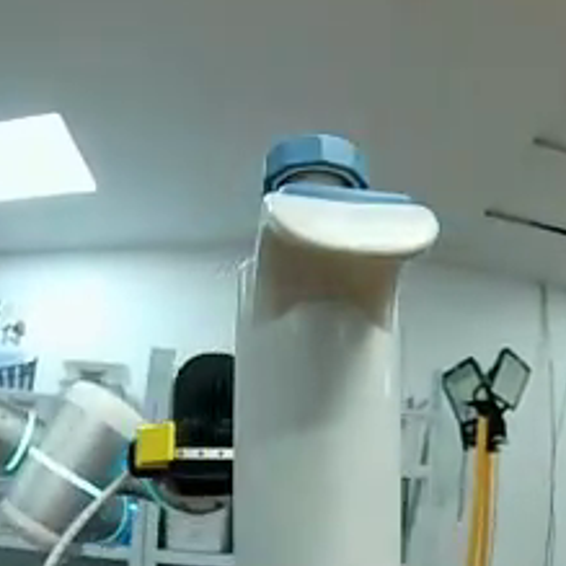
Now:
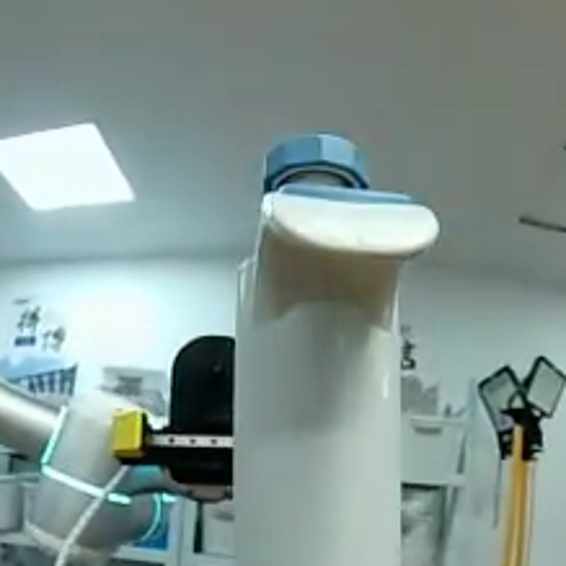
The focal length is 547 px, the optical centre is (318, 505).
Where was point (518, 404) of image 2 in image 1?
[482, 396]
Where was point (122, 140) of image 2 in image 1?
[88, 131]
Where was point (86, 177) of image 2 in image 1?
[50, 168]
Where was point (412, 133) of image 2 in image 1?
[380, 125]
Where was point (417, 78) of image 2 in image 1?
[388, 71]
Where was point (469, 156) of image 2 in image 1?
[436, 149]
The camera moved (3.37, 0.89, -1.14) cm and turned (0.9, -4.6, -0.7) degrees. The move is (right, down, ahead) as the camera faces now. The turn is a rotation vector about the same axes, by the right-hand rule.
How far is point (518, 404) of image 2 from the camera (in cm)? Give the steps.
Same point in image 1: (482, 396)
Lens distortion: too large to triangulate
Depth ≈ 203.0 cm
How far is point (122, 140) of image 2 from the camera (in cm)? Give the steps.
Same point in image 1: (88, 131)
Lens distortion: too large to triangulate
Depth ≈ 185.9 cm
